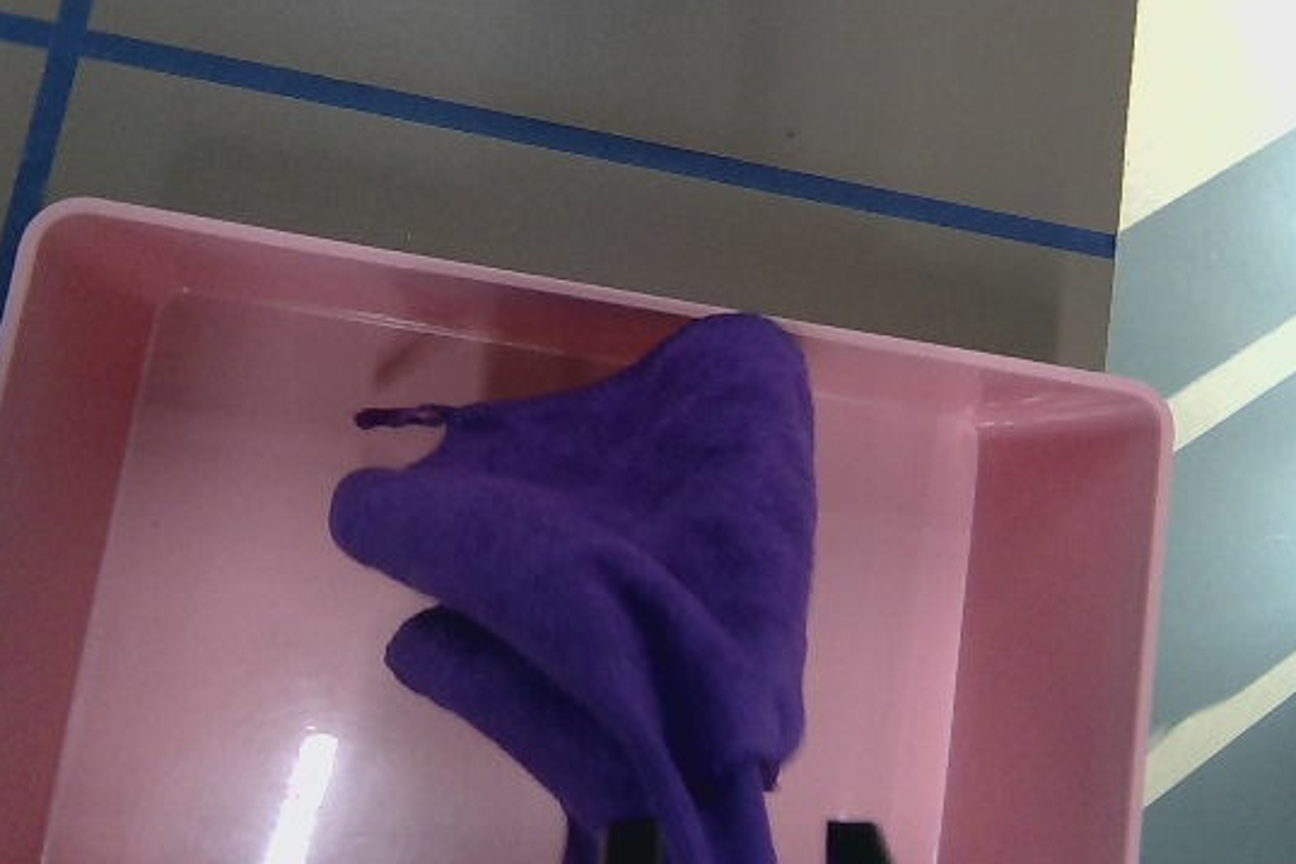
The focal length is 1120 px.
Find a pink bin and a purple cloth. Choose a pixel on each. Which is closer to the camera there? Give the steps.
Pink bin: at (155, 684), depth ≈ 36.2 cm
Purple cloth: at (606, 536), depth ≈ 24.5 cm
Compare the depths: 24.5 < 36.2
Closer: purple cloth
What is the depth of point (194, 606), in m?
0.367
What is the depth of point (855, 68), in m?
0.441
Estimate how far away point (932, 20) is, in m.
0.450
